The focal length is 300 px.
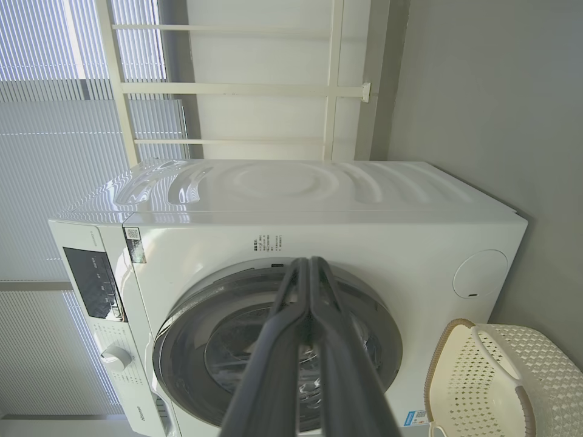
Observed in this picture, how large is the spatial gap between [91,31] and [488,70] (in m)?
1.215

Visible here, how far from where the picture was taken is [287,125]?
1.118m

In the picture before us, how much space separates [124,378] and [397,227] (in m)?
0.588

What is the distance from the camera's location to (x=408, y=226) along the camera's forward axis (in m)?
0.455

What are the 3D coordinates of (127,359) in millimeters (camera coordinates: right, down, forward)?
(-304, 262, 558)

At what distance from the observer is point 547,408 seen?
341 millimetres

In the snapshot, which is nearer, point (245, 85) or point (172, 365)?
point (172, 365)

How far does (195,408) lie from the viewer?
1.893 feet

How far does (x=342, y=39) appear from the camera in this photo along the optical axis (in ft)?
3.390

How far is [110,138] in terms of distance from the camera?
1.163 metres

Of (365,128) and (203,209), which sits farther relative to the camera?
(365,128)

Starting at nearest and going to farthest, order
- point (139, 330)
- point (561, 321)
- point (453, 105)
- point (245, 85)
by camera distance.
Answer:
point (561, 321) < point (139, 330) < point (453, 105) < point (245, 85)

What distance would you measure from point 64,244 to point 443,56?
925mm

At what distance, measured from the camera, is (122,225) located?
0.440 metres

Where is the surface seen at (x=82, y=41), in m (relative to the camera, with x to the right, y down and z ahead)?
(-0.725, -0.615, 1.027)

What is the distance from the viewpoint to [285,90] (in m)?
1.052

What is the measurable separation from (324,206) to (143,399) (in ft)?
1.803

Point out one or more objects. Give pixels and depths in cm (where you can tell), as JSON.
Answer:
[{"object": "basket", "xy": [512, 382]}, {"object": "washing machine", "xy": [336, 212], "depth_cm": 46.7}]
